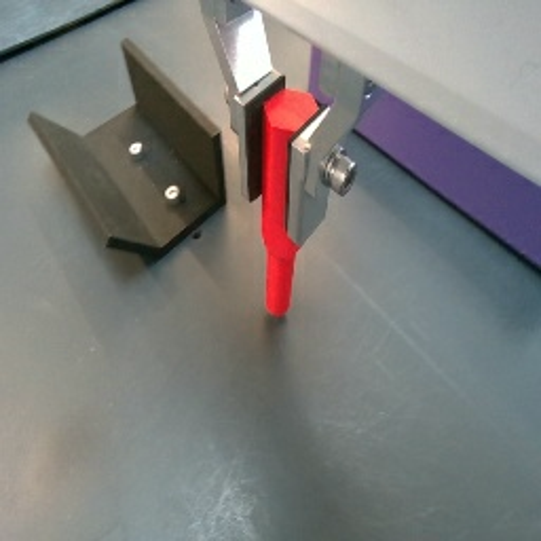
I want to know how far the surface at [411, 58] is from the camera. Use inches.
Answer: 2.5 inches
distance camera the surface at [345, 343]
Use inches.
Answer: 7.8 inches
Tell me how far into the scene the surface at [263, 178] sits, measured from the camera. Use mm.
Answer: 148 millimetres
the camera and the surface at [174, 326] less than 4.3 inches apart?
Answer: no
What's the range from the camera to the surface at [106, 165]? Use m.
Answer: 0.256 metres
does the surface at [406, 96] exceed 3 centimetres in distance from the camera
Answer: yes
